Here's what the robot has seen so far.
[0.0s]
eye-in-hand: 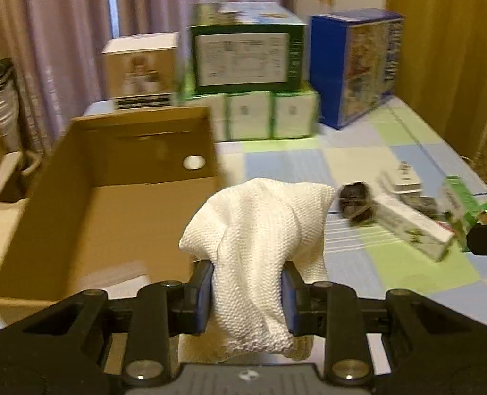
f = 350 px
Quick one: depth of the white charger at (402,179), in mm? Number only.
529
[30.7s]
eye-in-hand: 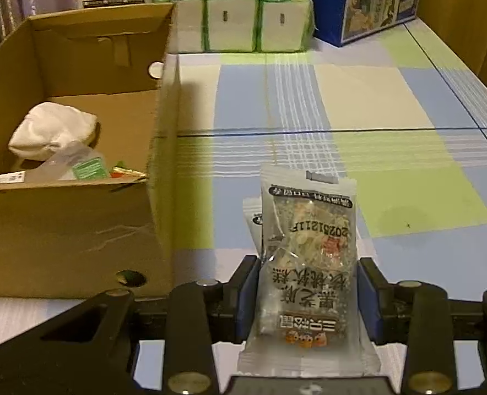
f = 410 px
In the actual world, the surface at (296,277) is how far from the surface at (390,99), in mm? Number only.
488
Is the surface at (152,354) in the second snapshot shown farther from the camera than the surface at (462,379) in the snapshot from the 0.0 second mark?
Yes.
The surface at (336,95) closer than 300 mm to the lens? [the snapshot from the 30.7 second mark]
No.
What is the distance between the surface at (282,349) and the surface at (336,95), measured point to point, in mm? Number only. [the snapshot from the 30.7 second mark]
485
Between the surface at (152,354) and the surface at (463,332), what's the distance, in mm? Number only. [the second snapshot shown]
260
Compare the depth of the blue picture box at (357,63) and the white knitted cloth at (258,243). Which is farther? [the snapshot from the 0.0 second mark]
blue picture box
